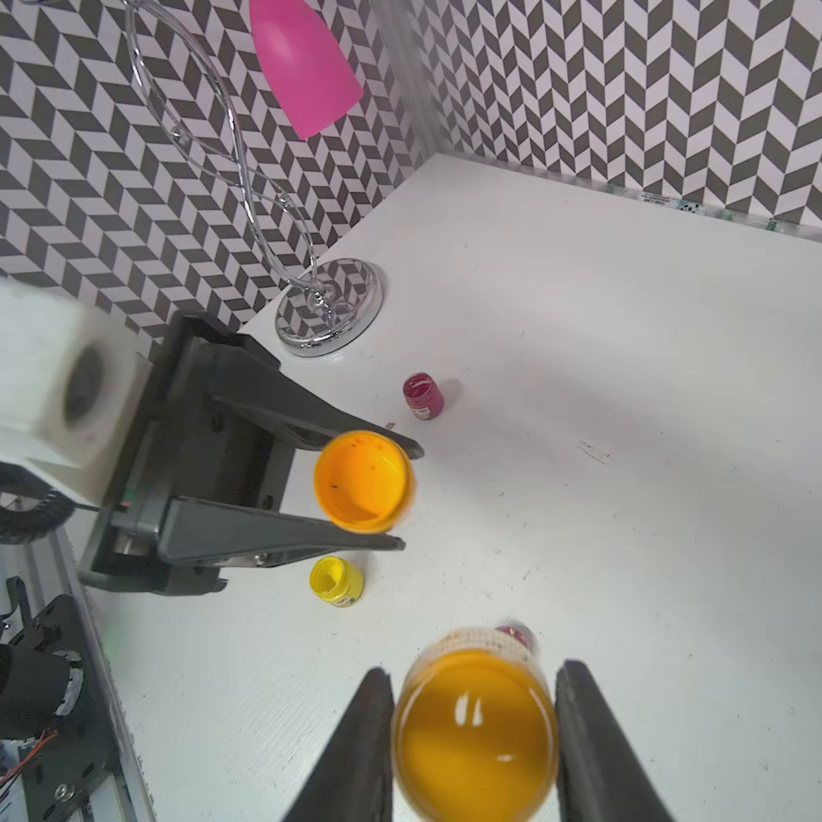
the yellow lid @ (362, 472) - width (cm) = 3.3
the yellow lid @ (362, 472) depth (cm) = 15.5
